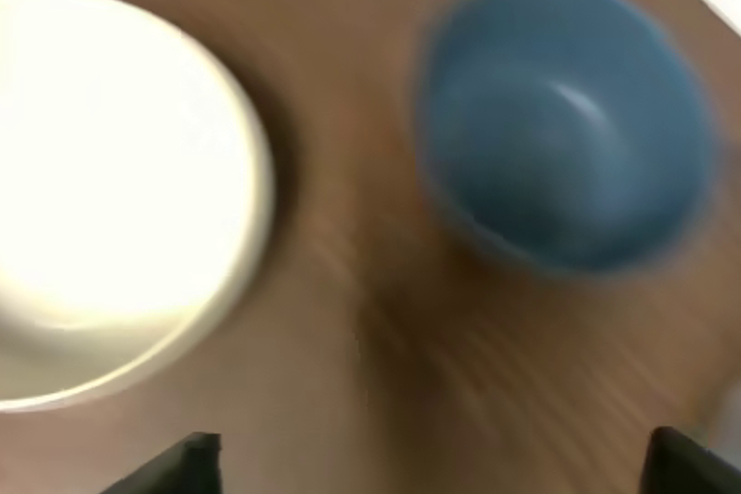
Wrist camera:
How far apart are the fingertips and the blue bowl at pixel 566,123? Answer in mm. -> 312 mm
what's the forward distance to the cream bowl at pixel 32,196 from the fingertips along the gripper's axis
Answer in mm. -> 191 mm
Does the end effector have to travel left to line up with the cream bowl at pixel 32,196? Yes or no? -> yes
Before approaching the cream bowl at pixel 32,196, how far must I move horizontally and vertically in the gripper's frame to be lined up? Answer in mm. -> 183 mm left, then 27 mm down
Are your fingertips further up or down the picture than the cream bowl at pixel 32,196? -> down
